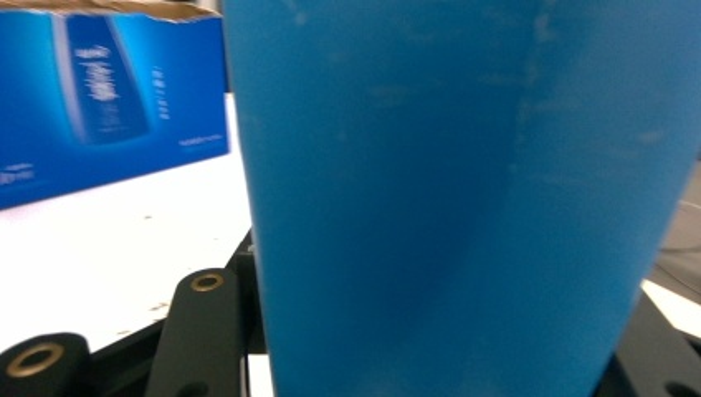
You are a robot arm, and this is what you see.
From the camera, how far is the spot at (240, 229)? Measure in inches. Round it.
13in
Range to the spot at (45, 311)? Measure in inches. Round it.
9in
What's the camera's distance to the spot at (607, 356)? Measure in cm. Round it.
6cm
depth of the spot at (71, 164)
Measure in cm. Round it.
35cm
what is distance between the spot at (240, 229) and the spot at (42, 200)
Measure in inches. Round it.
8in
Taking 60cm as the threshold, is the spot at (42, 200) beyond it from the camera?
no
